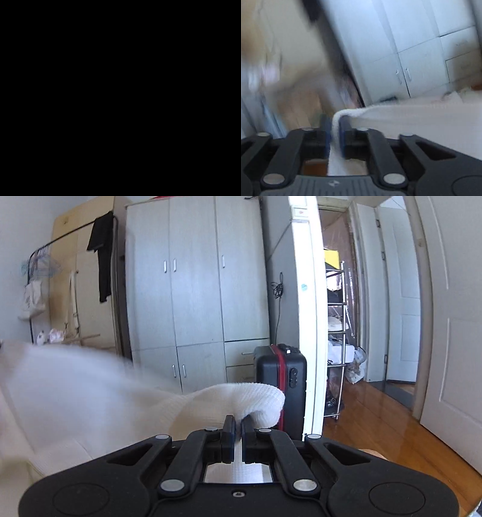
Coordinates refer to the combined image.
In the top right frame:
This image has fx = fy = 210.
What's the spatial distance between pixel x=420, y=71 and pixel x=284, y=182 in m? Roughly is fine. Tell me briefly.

Between pixel x=420, y=71 and pixel x=284, y=182, the distance is 1.5 m.

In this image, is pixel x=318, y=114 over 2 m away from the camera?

No.

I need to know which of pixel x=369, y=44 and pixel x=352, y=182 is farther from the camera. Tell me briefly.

Looking at pixel x=369, y=44 and pixel x=352, y=182, the one further back is pixel x=369, y=44.

